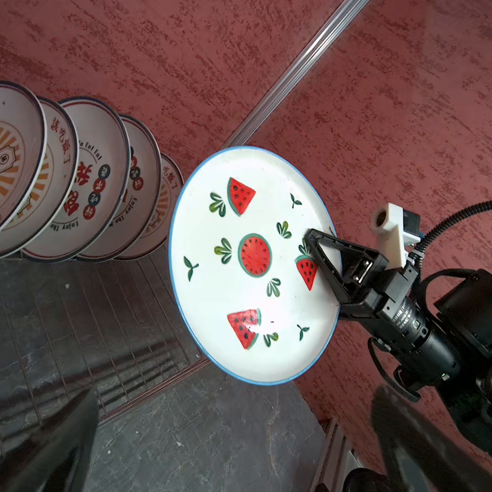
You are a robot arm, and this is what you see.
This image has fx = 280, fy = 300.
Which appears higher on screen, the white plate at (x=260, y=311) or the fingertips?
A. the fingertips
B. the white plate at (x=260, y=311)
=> B
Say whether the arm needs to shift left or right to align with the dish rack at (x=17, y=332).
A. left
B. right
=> A
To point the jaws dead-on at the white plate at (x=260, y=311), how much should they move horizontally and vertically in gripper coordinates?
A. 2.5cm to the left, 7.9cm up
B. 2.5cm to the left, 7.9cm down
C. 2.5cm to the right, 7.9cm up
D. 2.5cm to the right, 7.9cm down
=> D
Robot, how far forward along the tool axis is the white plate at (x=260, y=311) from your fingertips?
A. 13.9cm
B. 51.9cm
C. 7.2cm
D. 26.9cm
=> A
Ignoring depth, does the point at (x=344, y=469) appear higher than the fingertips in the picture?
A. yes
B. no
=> B
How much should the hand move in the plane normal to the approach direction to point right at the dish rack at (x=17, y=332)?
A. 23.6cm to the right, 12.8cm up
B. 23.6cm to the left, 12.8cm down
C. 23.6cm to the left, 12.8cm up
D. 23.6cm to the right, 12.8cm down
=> B
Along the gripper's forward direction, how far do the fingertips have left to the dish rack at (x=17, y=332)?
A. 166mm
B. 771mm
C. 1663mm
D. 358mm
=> A
